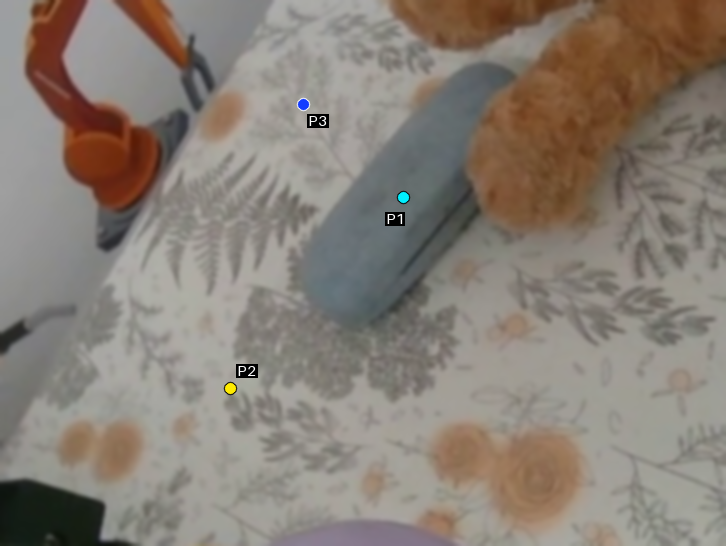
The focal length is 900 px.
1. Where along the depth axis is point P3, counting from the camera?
0.612 meters.
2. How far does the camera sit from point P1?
0.470 meters.
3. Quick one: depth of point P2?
0.538 meters.
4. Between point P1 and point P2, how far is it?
0.160 meters.
